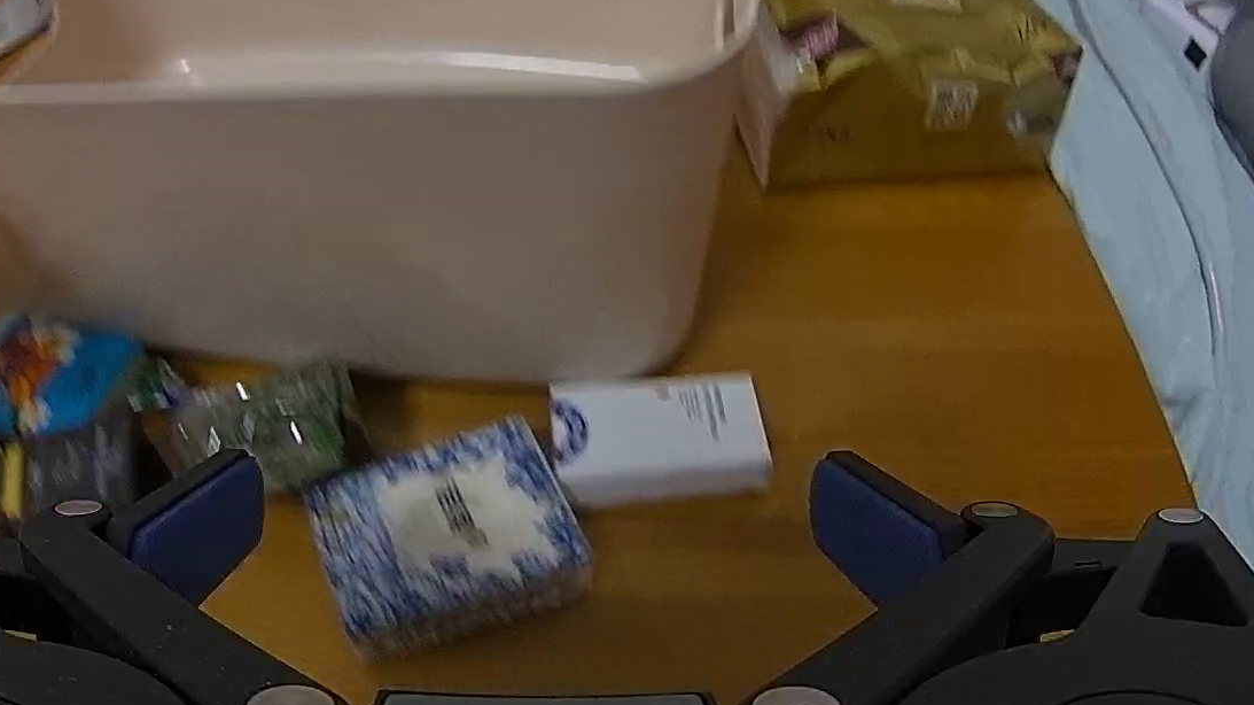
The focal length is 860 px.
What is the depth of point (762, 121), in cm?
31.7
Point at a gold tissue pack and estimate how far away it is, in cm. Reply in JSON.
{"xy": [913, 74], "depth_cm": 28.5}
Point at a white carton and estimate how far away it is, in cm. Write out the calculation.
Pixel: (661, 438)
Edge pixels: (550, 449), (767, 433)
Apparent size = √((767 − 550)² + (449 − 433)²) = 218 px
Physical size ≈ 6.0 cm
Depth = focal length × physical size / apparent size = 860 × 6.0 / 218 = 23.7 cm
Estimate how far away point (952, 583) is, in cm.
7.4
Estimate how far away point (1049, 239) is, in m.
0.303
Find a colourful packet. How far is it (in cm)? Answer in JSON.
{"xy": [36, 372], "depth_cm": 24.4}
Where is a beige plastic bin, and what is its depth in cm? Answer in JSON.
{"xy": [351, 234], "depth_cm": 20.5}
